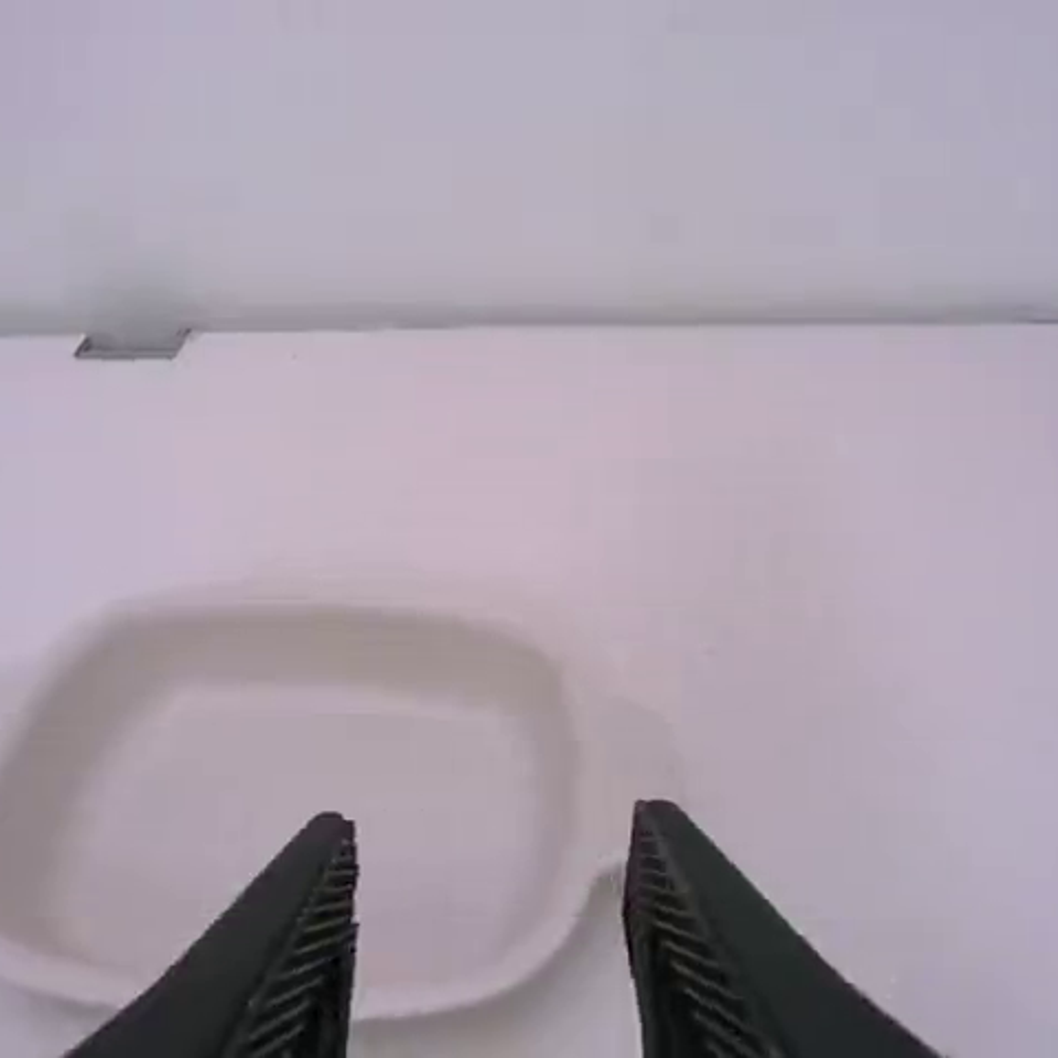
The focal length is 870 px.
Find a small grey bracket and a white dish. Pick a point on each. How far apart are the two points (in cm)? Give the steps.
Small grey bracket: at (102, 342), depth: about 54.3 cm
White dish: at (137, 776), depth: about 30.7 cm
Gap in the image plane: about 24.0 cm
Depth gap = 54.3 - 30.7 = 23.6 cm
Total distance = sqrt(gap in the image plane^2 + depth gap^2) = sqrt(24.0^2 + 23.6^2) = 33.7 cm
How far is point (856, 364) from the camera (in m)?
0.50
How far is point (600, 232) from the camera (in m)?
0.51
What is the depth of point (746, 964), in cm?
6.1
